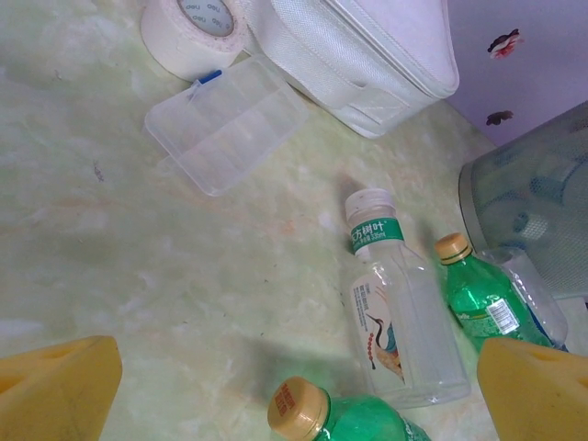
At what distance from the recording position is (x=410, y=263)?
26.8 cm

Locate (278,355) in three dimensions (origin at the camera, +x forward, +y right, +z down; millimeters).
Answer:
(231, -10, 86)

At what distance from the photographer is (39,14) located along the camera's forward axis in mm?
209

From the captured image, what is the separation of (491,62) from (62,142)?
1.888ft

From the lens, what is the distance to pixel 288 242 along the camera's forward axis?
0.268m

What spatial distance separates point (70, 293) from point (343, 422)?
15.1 cm

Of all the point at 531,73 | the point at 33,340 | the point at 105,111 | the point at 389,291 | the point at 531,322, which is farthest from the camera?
the point at 531,73

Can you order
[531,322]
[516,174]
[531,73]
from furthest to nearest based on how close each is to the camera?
[531,73] > [516,174] > [531,322]

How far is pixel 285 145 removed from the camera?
0.299 meters

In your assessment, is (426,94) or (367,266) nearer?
(367,266)

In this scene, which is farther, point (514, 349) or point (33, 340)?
point (33, 340)

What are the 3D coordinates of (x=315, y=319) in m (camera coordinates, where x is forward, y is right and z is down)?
(0.259, 0.015, 0.071)

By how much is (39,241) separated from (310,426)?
160 millimetres

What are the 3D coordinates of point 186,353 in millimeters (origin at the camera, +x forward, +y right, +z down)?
(196, -59, 73)

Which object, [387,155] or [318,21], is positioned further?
[387,155]

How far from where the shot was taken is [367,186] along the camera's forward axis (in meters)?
0.353

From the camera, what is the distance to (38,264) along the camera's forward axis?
0.169 meters

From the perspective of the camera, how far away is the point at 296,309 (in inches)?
9.90

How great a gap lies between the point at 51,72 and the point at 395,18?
0.835 feet

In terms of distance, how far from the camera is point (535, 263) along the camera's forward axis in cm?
40.9

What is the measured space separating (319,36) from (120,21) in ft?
0.460

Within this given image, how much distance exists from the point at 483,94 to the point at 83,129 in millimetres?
594

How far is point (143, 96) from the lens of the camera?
233mm
